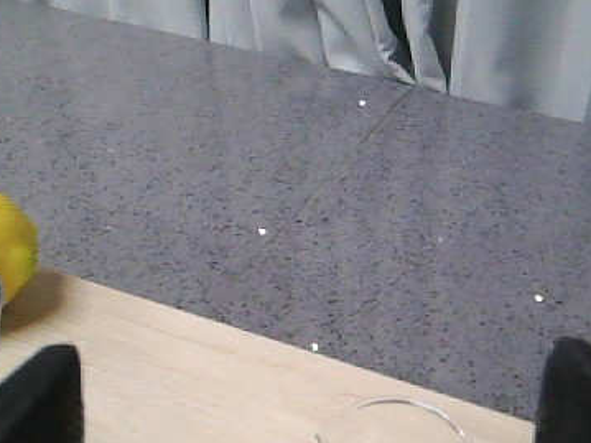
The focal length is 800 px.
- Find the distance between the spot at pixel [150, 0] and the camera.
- 73.7 cm.
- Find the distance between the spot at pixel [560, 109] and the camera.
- 61.6 cm.
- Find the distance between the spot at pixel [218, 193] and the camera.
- 52.3 cm.
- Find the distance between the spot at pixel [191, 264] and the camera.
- 46.2 cm.
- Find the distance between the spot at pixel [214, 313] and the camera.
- 42.8 cm.
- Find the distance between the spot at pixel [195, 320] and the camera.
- 39.8 cm.
